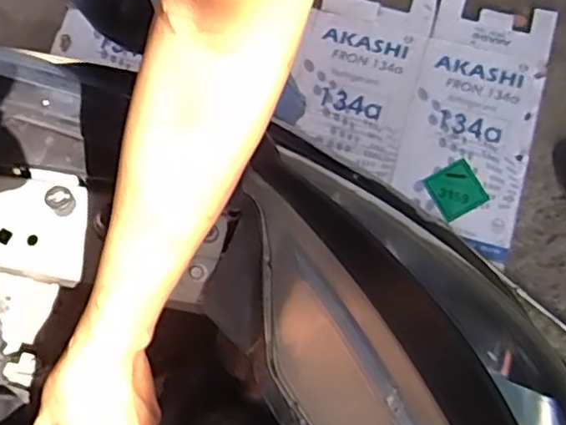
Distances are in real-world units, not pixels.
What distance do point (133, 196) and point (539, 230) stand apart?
100.6cm

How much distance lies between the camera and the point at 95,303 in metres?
0.430

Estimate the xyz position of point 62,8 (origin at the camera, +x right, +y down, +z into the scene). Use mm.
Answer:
(-467, -431, 1315)

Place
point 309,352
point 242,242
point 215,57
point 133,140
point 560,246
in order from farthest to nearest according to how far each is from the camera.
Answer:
point 560,246, point 242,242, point 309,352, point 133,140, point 215,57

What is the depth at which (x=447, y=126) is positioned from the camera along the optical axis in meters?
1.257

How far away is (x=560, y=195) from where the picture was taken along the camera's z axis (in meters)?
1.186

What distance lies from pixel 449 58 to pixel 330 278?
37.26 inches

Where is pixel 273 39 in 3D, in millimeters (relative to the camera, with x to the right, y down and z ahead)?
(-4, -81, 289)

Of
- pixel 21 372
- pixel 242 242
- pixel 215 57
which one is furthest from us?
pixel 21 372

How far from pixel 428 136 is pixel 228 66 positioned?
3.326 ft

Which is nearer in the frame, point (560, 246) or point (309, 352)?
point (309, 352)

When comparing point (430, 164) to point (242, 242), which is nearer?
point (242, 242)

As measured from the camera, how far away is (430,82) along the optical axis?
127.2 centimetres

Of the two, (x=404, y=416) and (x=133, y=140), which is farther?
(x=404, y=416)

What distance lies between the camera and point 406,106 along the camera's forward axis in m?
1.271

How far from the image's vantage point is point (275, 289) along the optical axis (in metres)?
0.477

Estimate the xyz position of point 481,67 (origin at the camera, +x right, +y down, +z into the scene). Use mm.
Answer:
(405, -297, 1262)

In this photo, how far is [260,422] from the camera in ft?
1.989

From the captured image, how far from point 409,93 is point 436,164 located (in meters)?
0.161

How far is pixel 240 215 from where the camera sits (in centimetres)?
50.8

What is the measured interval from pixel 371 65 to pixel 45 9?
0.705 metres

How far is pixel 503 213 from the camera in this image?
1.204 m

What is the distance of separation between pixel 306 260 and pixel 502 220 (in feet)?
2.755
